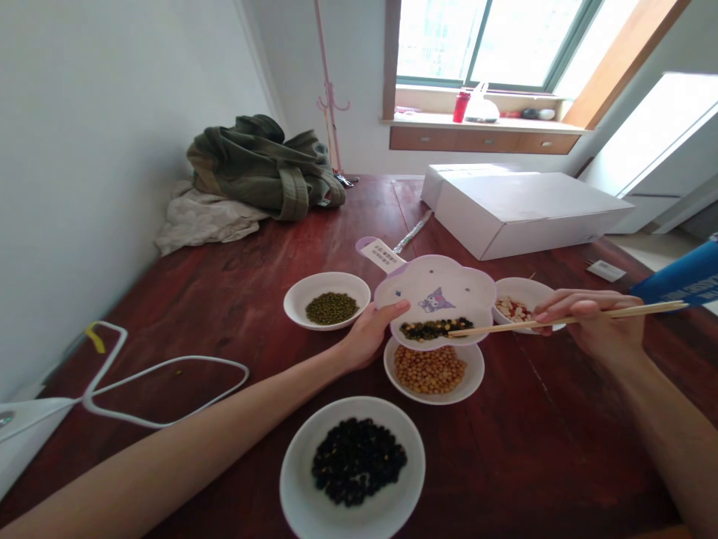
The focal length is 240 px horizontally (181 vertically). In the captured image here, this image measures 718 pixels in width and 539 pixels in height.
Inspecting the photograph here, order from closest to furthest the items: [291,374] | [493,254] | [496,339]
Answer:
[291,374] → [496,339] → [493,254]

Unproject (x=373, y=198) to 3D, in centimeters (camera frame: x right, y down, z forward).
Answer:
(4.5, -27.5, 68.5)

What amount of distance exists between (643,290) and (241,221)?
32.09 inches

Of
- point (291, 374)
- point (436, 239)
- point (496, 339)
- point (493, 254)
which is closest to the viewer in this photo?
point (291, 374)

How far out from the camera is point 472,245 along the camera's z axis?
46.7 centimetres

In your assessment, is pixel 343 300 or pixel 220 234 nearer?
pixel 343 300

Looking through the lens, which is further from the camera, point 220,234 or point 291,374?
point 220,234

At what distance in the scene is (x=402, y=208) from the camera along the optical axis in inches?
25.10

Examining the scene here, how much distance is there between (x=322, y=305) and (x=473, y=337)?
0.229m

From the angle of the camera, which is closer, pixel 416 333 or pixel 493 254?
pixel 416 333

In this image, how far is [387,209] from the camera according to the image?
0.631 meters

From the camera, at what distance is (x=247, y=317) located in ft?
1.295

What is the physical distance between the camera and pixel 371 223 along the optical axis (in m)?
0.579

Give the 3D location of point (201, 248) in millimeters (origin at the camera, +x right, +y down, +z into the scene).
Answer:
(-308, -58, 532)

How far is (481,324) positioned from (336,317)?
0.207 meters

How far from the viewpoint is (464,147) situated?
5.248 ft

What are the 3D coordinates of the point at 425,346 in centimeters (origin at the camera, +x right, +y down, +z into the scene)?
(7.9, 12.0, 27.4)

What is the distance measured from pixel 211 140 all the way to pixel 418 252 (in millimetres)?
517

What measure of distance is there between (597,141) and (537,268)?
2173mm

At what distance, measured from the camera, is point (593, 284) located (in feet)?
1.315

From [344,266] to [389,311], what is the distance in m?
0.239

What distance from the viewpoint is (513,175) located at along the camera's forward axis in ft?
1.745

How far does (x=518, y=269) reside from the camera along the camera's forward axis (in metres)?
0.443
